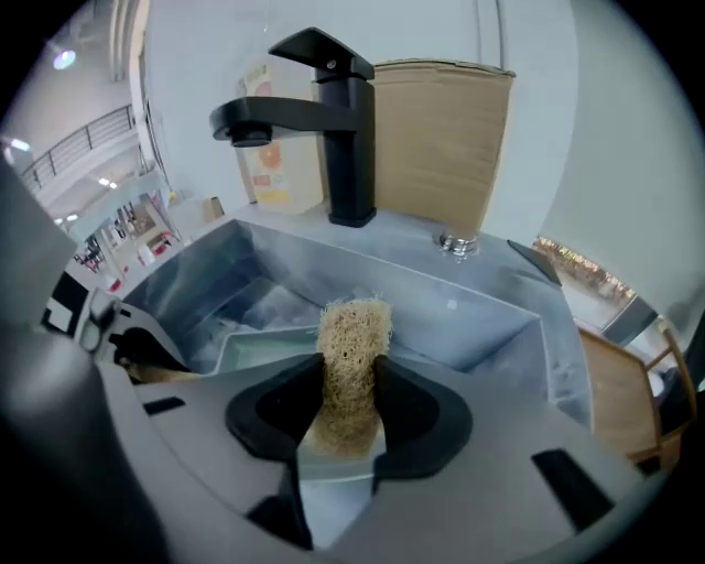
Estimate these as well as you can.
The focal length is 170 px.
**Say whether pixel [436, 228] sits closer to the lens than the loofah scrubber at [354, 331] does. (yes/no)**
no

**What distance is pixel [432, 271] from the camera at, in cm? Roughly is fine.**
13cm

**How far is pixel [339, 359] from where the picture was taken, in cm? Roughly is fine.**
9cm

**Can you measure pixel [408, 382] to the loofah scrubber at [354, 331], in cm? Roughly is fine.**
5cm

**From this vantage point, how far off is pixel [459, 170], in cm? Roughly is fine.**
16cm

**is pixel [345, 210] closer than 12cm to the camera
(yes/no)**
no

